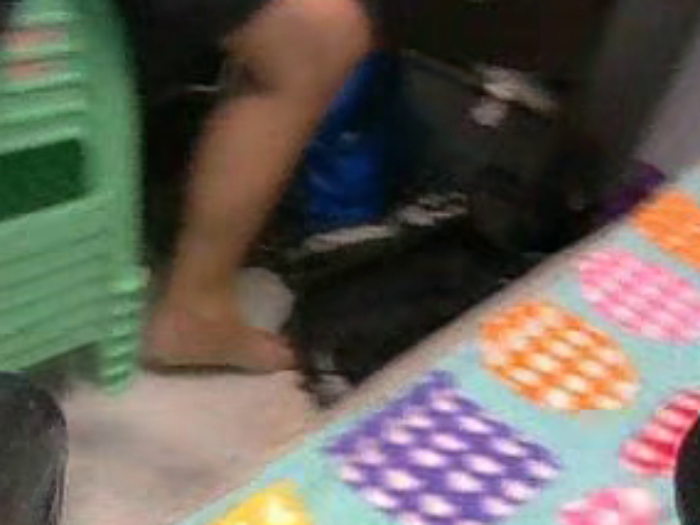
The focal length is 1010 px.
| far object the surface at (x=20, y=123) vs the surface at (x=121, y=290) | the surface at (x=121, y=290) |
| far object the surface at (x=625, y=349) vs the surface at (x=195, y=168) | the surface at (x=195, y=168) |
| far object the surface at (x=45, y=410) vs the surface at (x=3, y=25) | the surface at (x=3, y=25) |
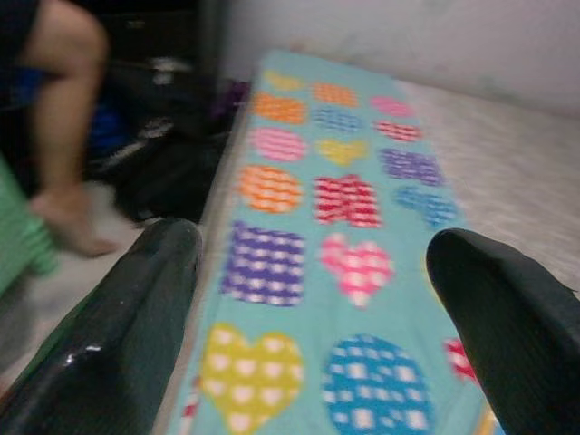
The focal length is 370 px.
| far object the surface at (x=262, y=246) vs the surface at (x=276, y=417) | the surface at (x=262, y=246) |
| far object the surface at (x=401, y=224) vs the surface at (x=561, y=178) | the surface at (x=561, y=178) |
| far object the surface at (x=294, y=178) vs the surface at (x=515, y=314) | the surface at (x=294, y=178) |
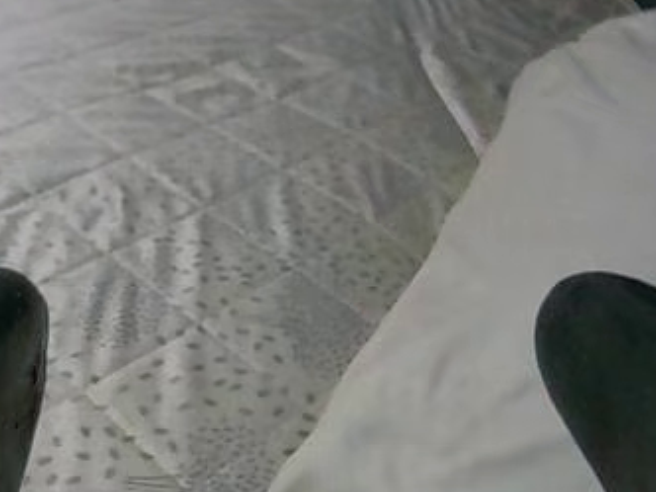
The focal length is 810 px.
| far object the surface at (x=607, y=159) vs the surface at (x=392, y=410) | the surface at (x=607, y=159) |
| far object the surface at (x=83, y=194) vs the surface at (x=546, y=12) | the surface at (x=546, y=12) |
| far object the surface at (x=402, y=216) vs the surface at (x=82, y=253) | the surface at (x=402, y=216) |
